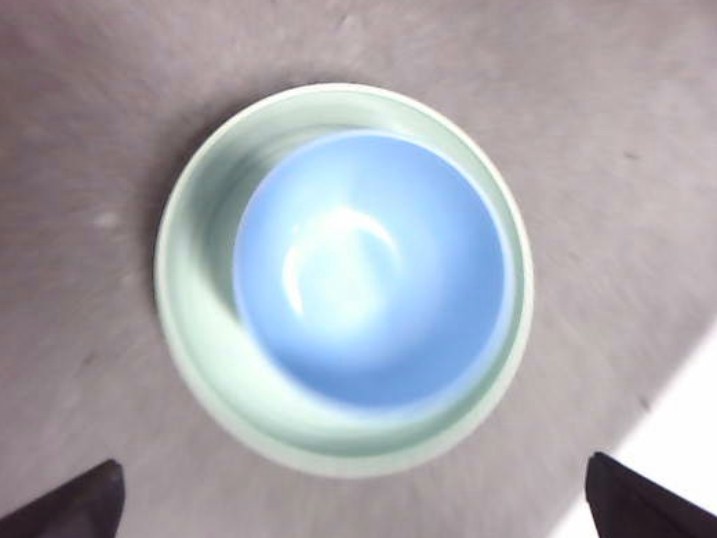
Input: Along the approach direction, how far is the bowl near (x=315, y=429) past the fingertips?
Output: 18.2 cm
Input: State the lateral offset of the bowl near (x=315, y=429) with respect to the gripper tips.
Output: left: 2.4 cm
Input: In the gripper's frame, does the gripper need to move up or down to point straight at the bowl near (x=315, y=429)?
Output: down
